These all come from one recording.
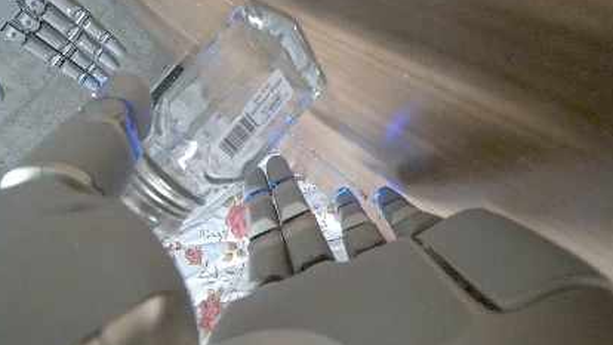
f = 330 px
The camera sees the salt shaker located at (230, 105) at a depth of 13.2 cm.
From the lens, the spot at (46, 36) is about 39.9 cm away.
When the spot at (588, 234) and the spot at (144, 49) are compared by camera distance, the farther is the spot at (144, 49).
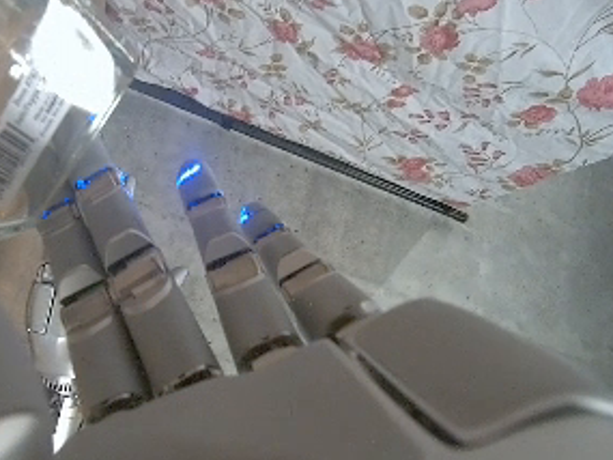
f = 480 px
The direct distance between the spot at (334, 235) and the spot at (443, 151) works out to 27.7 cm.
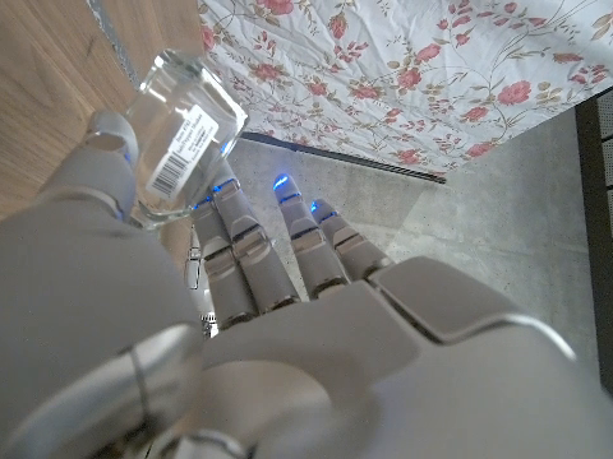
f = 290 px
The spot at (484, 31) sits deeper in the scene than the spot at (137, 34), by 23.1 cm.
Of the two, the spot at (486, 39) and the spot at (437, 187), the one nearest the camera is the spot at (486, 39).
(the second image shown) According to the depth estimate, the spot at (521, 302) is 130.6 cm from the camera.
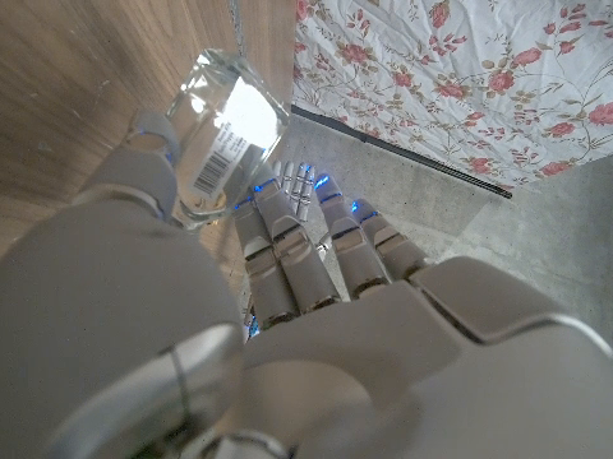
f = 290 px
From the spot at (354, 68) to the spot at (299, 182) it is 36.4 cm.
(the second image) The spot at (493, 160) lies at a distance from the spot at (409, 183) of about 18.2 cm.
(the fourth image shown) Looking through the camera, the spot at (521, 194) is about 108.0 cm away.
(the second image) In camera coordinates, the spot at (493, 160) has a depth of 97.4 cm.
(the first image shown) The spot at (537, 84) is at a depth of 6.8 cm.
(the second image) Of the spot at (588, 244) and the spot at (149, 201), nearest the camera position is the spot at (149, 201).
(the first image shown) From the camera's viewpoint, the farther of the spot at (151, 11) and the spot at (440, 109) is the spot at (151, 11).
